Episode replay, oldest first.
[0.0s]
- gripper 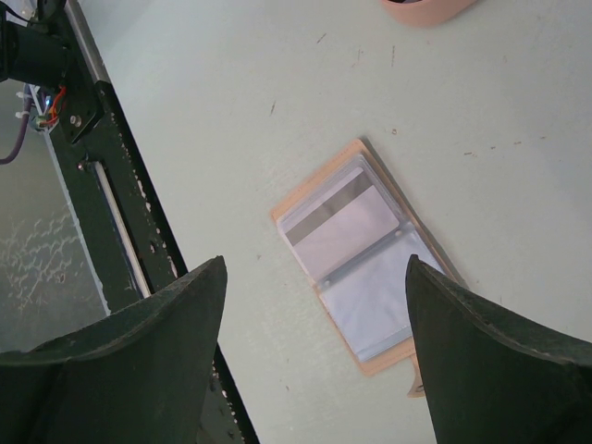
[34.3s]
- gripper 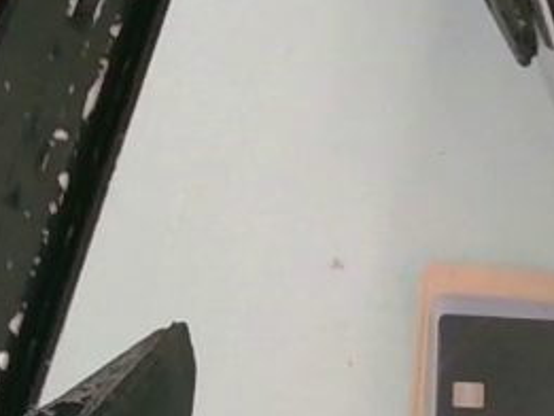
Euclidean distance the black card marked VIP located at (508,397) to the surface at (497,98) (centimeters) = 12.0
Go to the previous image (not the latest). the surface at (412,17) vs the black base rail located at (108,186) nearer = surface at (412,17)
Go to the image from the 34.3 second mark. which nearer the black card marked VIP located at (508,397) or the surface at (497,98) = black card marked VIP located at (508,397)
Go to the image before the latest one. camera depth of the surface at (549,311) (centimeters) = 24.4
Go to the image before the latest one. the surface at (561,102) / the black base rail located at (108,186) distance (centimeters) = 45.7
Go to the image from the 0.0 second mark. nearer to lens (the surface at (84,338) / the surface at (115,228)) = surface at (84,338)
